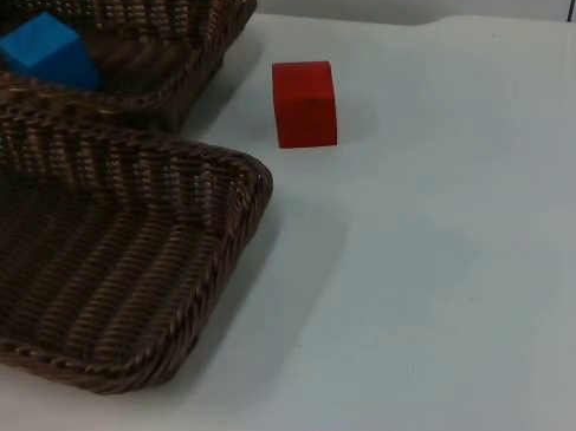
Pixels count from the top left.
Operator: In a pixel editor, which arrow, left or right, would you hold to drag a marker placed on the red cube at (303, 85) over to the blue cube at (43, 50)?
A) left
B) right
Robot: A)
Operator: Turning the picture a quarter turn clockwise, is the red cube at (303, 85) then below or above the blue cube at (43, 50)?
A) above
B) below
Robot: B)
